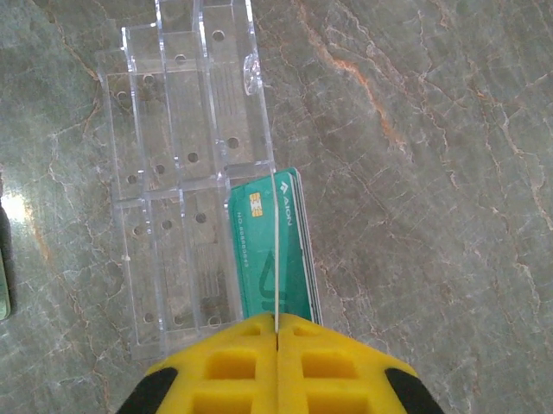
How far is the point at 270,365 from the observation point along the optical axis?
66mm

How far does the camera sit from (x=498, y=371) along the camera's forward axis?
0.855 ft

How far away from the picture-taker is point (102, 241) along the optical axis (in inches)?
9.28

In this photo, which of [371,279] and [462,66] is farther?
[462,66]

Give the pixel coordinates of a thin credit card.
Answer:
[276,250]

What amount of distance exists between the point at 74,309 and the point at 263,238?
0.543ft

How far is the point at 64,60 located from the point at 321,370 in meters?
0.276

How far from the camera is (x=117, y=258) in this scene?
23.6 cm

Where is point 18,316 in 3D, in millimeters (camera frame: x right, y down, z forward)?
(-176, 76, 226)

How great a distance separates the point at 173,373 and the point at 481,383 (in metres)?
0.284

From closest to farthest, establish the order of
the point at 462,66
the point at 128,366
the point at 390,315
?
the point at 128,366 → the point at 390,315 → the point at 462,66

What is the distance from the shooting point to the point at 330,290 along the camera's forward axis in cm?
25.1

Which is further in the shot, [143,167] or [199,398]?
[143,167]

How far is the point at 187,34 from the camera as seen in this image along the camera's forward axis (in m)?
0.255

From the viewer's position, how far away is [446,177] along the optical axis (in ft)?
0.883

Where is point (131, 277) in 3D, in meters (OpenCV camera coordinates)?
(-0.104, 0.051, 0.235)

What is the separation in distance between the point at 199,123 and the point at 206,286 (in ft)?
0.390

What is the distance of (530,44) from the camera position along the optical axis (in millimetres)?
288
